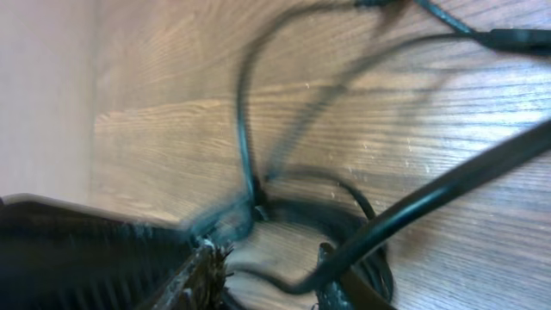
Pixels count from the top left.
* **claw alignment to the black plug at (525, 41):** 13.3 cm right and 6.4 cm up.
